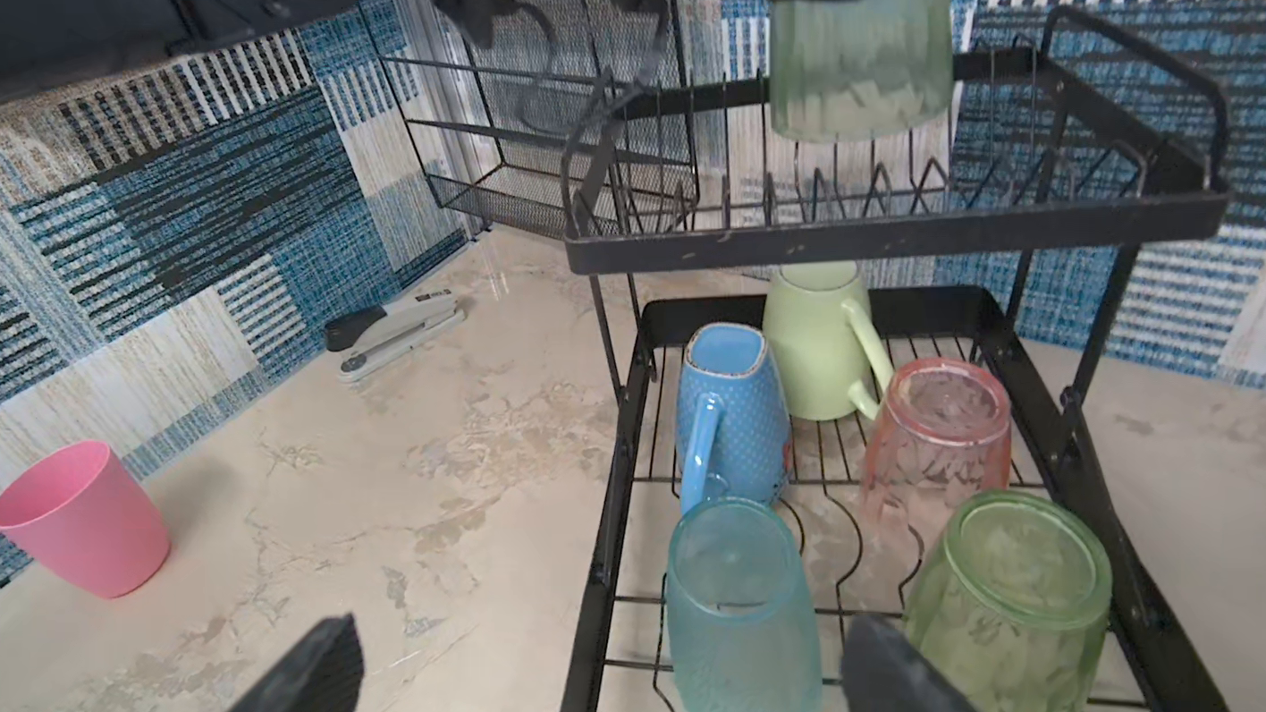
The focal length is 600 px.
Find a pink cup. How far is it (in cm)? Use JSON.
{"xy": [80, 519], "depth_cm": 45.1}
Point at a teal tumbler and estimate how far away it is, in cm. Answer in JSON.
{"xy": [739, 639], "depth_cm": 26.1}
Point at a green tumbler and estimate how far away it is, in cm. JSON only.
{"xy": [1014, 613], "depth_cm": 26.4}
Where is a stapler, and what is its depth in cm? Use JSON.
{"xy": [391, 333], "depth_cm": 67.9}
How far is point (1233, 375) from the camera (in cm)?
47.9
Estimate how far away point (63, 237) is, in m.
0.58
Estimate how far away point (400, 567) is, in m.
0.47
